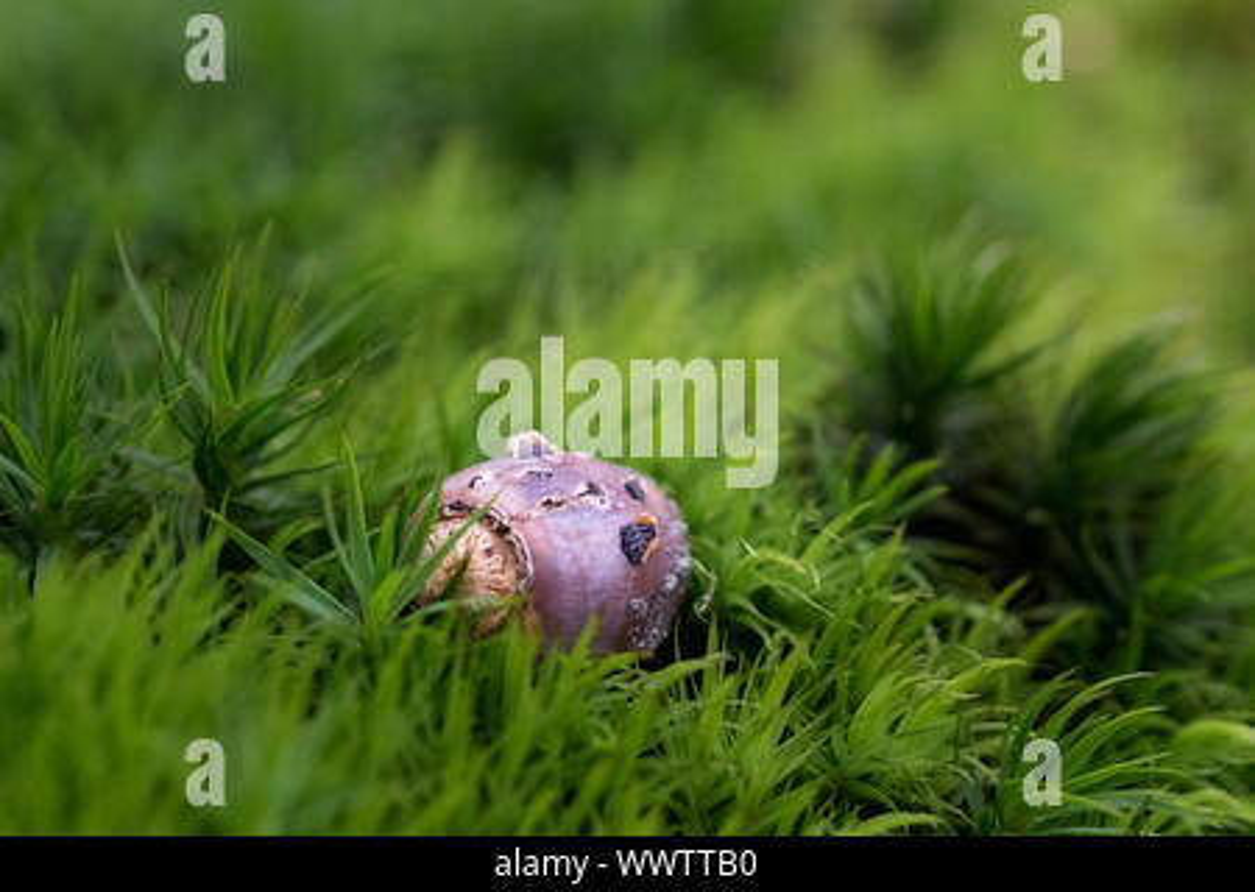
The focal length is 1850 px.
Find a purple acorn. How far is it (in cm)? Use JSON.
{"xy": [567, 544], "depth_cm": 12.8}
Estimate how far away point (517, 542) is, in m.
0.128
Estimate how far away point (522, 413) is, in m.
0.154
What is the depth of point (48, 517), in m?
0.131
